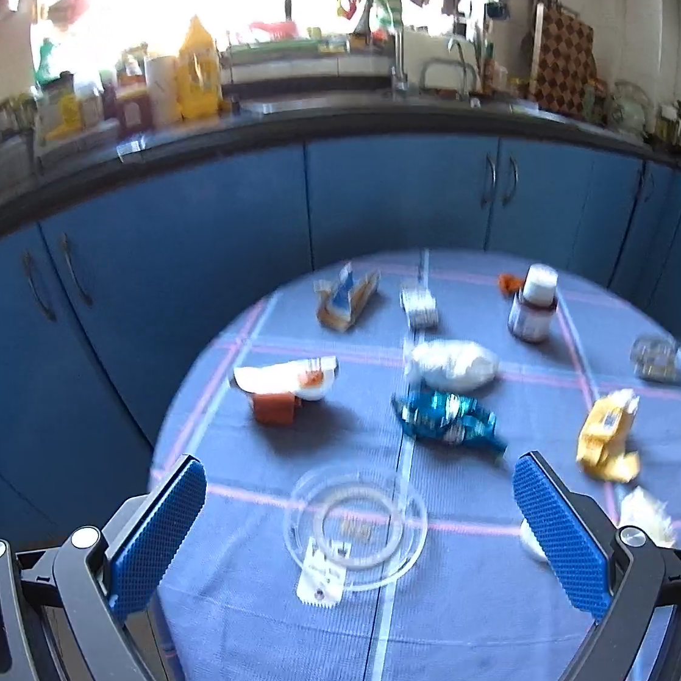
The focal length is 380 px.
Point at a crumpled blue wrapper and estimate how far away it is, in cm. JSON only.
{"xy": [446, 420], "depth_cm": 25.6}
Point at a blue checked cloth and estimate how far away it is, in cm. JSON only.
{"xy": [483, 636], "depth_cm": 16.7}
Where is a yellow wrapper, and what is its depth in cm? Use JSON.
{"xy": [608, 435], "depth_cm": 24.8}
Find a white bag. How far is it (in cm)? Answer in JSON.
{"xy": [452, 365], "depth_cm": 30.0}
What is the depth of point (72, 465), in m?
0.55
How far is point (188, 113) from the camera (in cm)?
60.4
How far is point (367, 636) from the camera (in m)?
0.17
